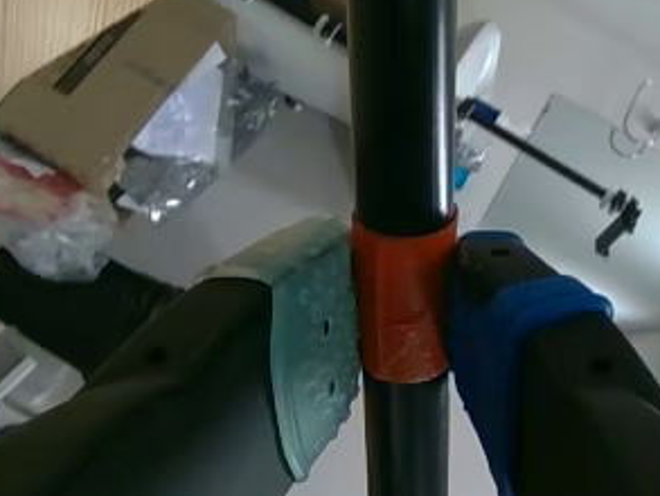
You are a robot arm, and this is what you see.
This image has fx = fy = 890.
Which is at less depth: the surface at 95,109 or the surface at 37,57?
the surface at 37,57

Depth to the surface at 181,86, please. No need to be exact.
around 188 cm

Quick sanity check: the surface at 266,188 more than 100 cm out from the camera?
yes

Relative to the camera, is the surface at 48,174 nearer than the surface at 654,93?
yes

Range to the surface at 532,213? No need to be exact.
around 233 cm

